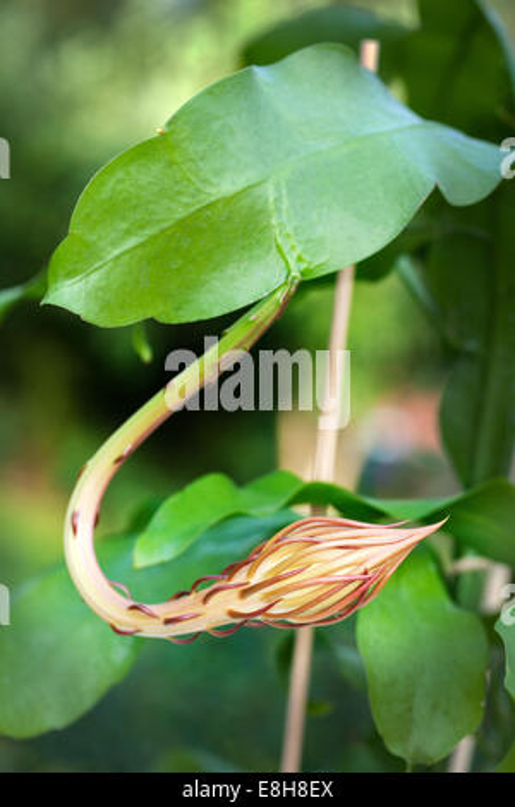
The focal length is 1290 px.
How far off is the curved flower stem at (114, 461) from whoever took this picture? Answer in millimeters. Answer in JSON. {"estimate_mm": 466}
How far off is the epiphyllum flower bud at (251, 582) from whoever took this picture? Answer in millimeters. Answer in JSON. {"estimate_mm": 451}
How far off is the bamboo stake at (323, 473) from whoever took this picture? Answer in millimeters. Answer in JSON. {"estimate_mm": 580}
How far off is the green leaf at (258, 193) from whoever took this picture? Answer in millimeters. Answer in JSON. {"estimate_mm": 469}
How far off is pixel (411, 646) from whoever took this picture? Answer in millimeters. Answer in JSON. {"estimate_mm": 513}
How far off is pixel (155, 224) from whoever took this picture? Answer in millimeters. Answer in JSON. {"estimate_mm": 459}
